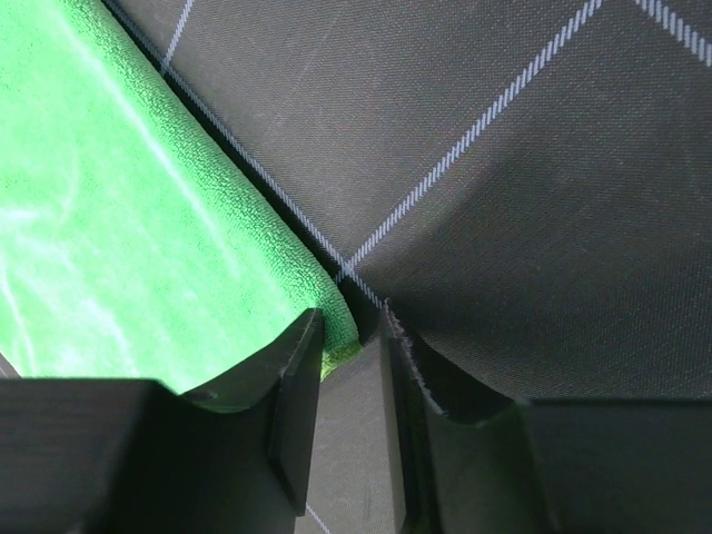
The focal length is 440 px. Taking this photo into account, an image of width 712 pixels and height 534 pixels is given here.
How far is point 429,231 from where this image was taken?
13.5cm

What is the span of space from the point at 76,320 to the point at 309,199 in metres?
0.180

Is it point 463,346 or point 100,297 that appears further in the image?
point 100,297

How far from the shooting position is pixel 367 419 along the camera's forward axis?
170 millimetres

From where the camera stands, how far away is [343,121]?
13.8 cm

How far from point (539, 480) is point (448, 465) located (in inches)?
0.96

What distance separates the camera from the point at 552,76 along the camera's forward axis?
0.107m

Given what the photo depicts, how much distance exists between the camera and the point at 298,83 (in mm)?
142

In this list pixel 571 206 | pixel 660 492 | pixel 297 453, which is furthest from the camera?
pixel 571 206

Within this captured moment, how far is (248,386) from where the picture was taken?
0.259 feet

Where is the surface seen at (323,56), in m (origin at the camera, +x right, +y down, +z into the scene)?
(-0.011, -0.065, 0.135)

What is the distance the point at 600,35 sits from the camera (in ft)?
0.327

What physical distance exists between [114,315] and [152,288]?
0.043 meters

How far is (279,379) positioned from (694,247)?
0.100 m

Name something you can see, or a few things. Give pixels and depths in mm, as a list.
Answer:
- green towel (122, 223): 197 mm

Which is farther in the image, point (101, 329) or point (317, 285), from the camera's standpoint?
point (101, 329)

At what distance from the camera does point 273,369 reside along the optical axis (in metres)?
0.089

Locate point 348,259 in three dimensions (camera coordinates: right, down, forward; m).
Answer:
(-0.003, -0.002, 0.152)
